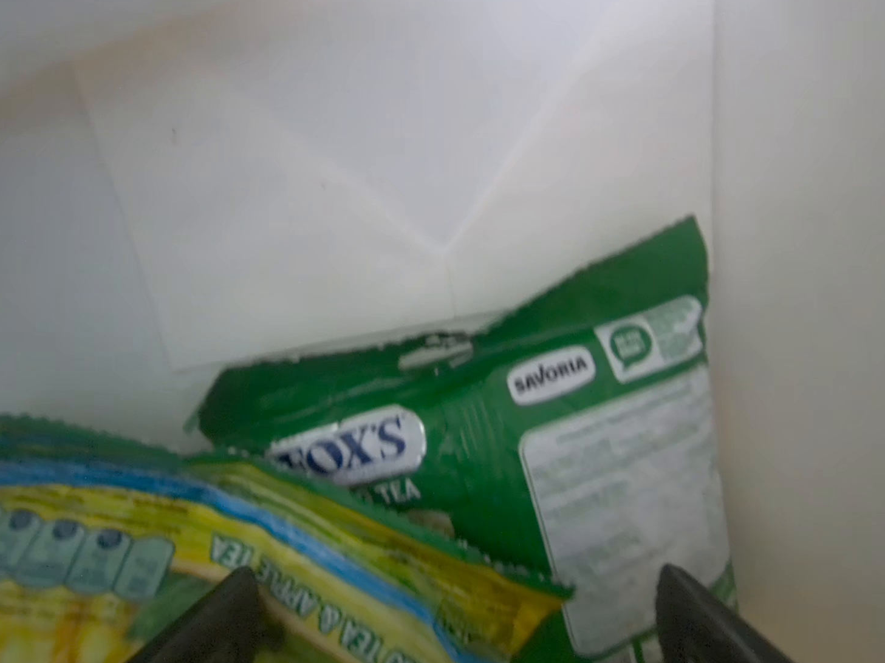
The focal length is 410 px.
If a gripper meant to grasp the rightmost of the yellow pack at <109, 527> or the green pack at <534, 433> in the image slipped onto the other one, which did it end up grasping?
the yellow pack
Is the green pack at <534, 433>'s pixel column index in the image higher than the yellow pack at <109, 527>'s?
yes
